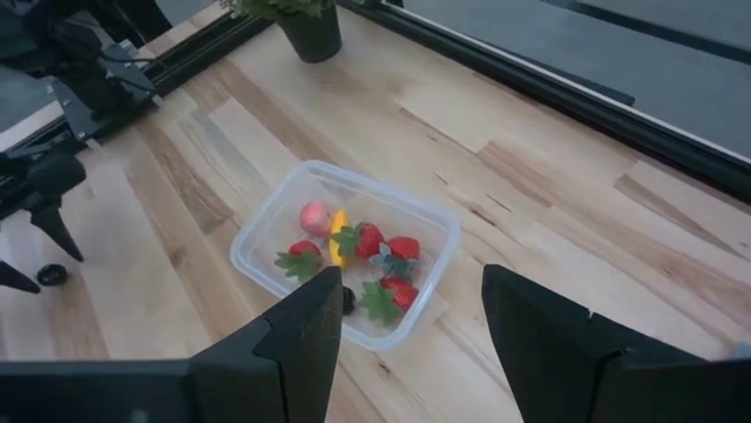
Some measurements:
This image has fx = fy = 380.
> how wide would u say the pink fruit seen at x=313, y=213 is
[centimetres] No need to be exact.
That'd be about 3 cm.
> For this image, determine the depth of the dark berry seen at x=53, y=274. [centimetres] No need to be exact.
Around 41 cm.
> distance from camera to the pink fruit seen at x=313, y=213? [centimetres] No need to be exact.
Estimated at 36 cm.
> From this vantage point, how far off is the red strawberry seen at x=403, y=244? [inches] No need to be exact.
The camera is 13 in from the red strawberry seen at x=403, y=244.
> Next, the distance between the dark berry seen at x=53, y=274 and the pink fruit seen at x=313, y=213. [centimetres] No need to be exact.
Straight line: 31 cm.
